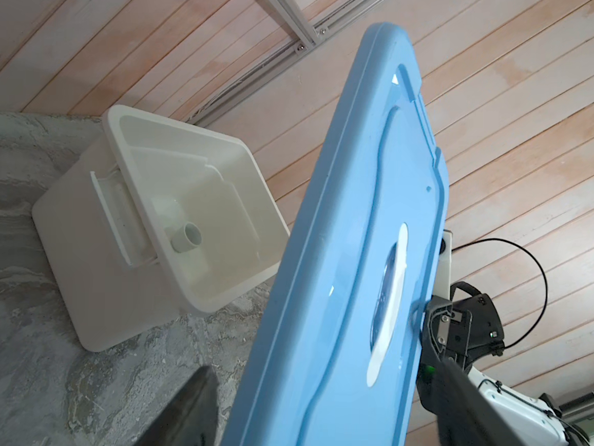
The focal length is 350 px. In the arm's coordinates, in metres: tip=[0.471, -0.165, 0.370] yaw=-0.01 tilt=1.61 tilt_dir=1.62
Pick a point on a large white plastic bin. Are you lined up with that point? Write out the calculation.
Large white plastic bin: pixel (82, 249)
Going straight down, the gripper lands: below the image
Gap right in the image ≈ -0.050 m
Gap up in the image ≈ 0.257 m
Image right, in the arm's axes = (cos(yaw), sin(yaw)) = (cos(-0.01), sin(-0.01)) = (1.000, -0.010)
Image up, in the arm's axes = (-sin(yaw), cos(yaw)) = (0.010, 1.000)
Move = gap right × image right + gap up × image up = -0.050 × (1.000, -0.010) + 0.257 × (0.010, 1.000) = (-0.047, 0.258) m
Goal = tip + move = (0.471, -0.165) + (-0.047, 0.258) = (0.424, 0.093) m
Length of the move = √((-0.047)² + 0.258²) = 0.262 m
Lined up (within 0.02 m)? 0.262 ≥ 0.02, so no
